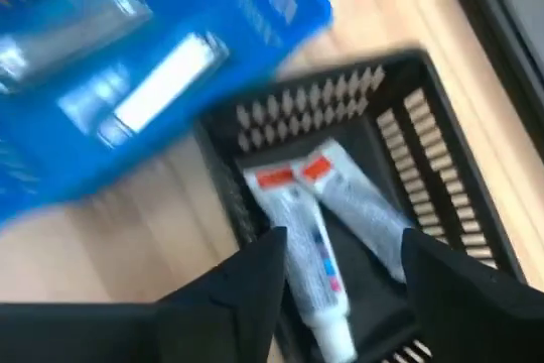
<question>From the wrist camera view, how far is the blue bin at 58,164 from the fingertips?</question>
<answer>14.1cm</answer>
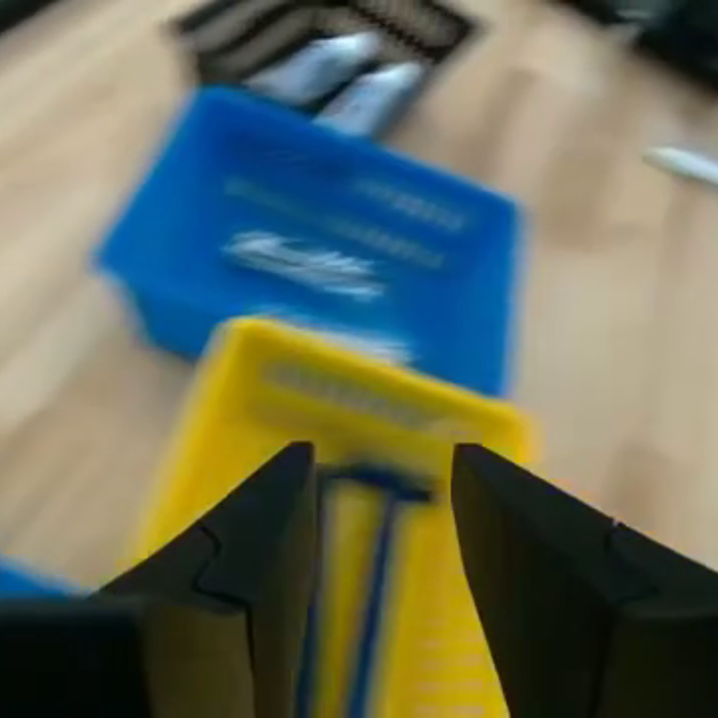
<question>From the wrist camera view, how far is the black basket at 236,32 from the fingertips?</question>
<answer>30.7cm</answer>
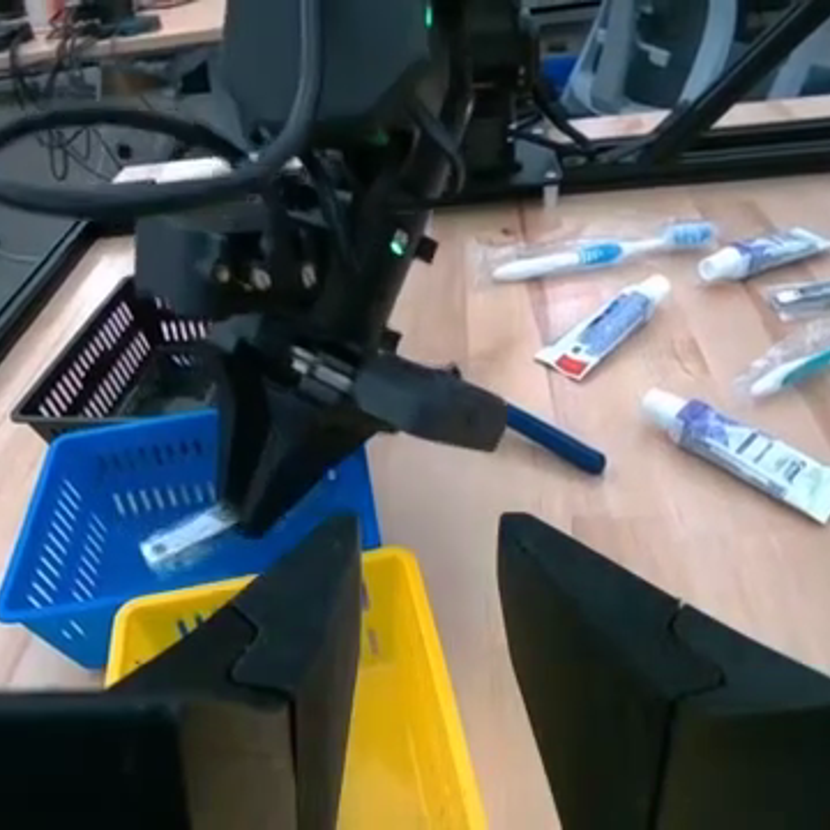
<question>From the wrist camera view, how far is the slim dark blue stick at 582,457 from the fingertips?</question>
<answer>28.5cm</answer>
